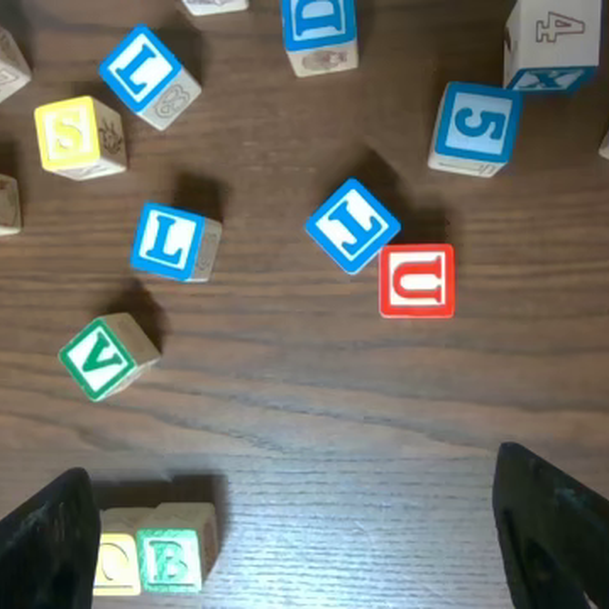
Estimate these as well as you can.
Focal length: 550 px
If the gripper moved sideways into the pale yellow-faced cube at (82, 134), which side of the gripper, right or left, would trail behind the contact, as the camera sees it?
1. left
2. right
2
If a pan meant to centre the pale yellow-faced cube at (82, 134) went the wrong way, which edge of the view would the pale yellow-faced cube at (82, 134) drift toward, left or right?
1. right
2. left
2
